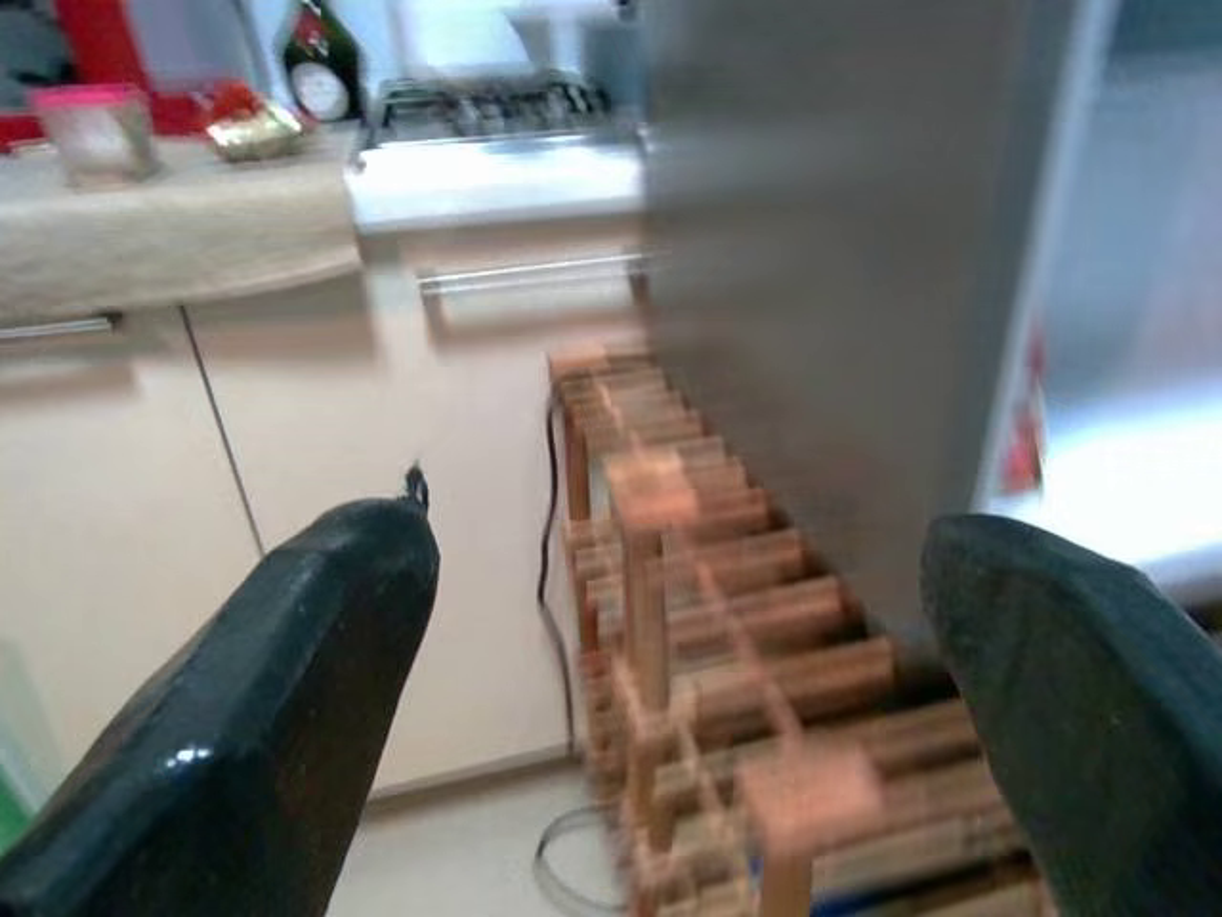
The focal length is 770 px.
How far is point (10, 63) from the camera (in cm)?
90.0
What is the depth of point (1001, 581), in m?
0.083
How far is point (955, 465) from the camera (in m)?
0.299
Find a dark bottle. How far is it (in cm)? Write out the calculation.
Pixel: (319, 56)
Edges: (283, 61), (361, 61)
Span in pixels = 361 − 283 = 78 px
Actual span ≈ 9.3 cm
Distance = focal length × actual span ÷ span in pixels = 770 × 9.3 ÷ 78 = 91.8 cm
